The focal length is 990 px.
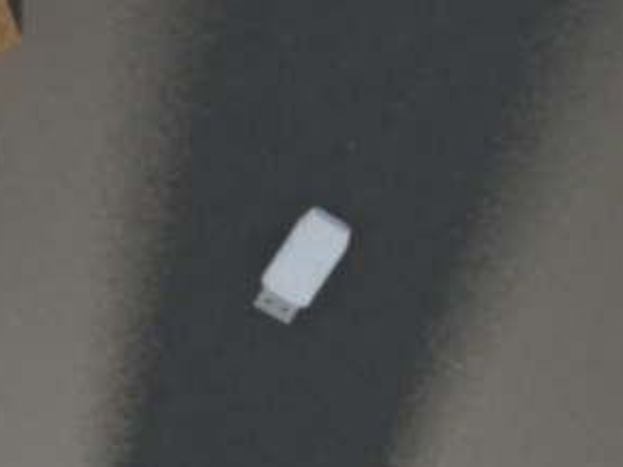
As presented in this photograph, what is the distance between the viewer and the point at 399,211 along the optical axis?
338 millimetres

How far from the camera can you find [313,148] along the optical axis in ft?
1.086

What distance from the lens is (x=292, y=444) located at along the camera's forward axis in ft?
1.225

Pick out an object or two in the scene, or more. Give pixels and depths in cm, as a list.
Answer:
- plug (302, 264): 33.5 cm

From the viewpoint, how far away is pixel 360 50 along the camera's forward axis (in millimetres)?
319
